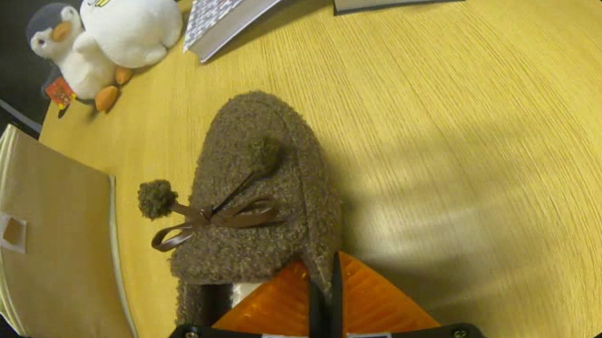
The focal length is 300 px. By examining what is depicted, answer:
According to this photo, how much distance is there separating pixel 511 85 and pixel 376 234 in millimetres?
199

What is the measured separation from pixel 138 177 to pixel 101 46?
0.25 metres

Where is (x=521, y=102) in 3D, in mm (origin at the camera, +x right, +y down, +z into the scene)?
(197, -64, 207)

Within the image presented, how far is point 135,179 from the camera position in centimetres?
34.3

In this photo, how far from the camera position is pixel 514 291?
0.537ft

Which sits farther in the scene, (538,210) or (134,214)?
(134,214)

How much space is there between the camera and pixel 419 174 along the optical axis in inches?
8.88

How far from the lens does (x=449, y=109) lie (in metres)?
0.23

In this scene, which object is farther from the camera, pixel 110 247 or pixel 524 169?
pixel 110 247

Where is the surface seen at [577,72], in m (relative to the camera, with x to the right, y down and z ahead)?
(0.279, -0.105, 0.187)

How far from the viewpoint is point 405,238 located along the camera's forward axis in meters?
0.21

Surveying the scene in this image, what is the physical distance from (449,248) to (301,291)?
137 millimetres

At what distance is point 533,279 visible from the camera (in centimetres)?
16.0

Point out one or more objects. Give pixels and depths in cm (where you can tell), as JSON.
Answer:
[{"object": "beige storage box", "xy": [51, 238]}, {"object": "brown fuzzy shoe", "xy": [254, 195]}, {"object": "tabletop", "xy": [509, 149], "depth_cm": 20.2}]

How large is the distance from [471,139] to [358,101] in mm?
111

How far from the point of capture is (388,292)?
10.9 cm

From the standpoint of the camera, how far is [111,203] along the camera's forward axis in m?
0.34

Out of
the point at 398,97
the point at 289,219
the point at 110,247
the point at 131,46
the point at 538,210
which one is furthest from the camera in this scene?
the point at 131,46
